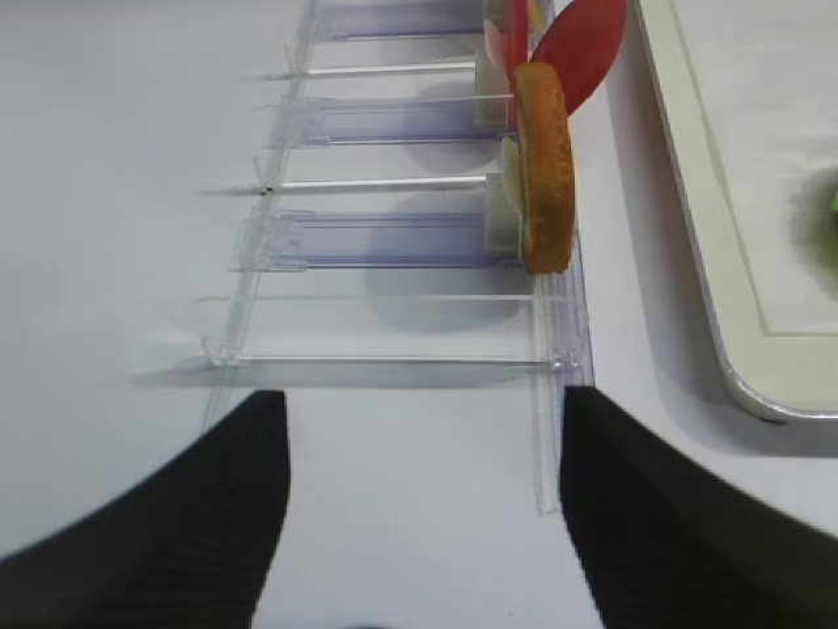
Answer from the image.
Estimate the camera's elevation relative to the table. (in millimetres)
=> 278 mm
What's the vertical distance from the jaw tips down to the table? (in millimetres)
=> 163 mm
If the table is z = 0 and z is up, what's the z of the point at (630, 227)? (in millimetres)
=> 0 mm
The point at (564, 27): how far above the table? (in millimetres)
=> 52 mm
